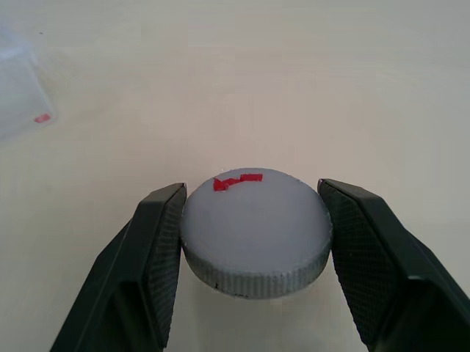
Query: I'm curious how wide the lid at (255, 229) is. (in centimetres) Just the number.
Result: 4.3
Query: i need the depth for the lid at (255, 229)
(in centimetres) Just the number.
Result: 8.0
